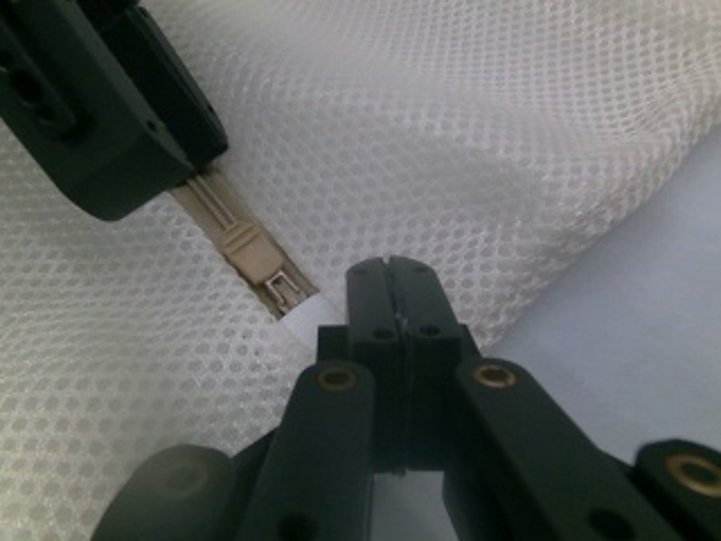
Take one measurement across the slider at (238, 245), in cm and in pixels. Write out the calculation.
Actual size ≈ 1.1 cm
Endpoints: (223, 258), (263, 225)
Apparent size = √((263 − 223)² + (258 − 225)²) = 52 px
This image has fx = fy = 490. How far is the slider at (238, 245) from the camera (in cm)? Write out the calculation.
Distance = focal length × actual size ÷ apparent size = 490 × 1.1 ÷ 52 = 10.4 cm
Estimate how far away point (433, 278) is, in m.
0.088
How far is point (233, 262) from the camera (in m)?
0.100
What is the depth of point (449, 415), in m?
0.072
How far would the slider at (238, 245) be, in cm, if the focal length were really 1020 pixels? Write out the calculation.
Distance = focal length × actual size ÷ apparent size = 1020 × 1.1 ÷ 52 = 21.6 cm
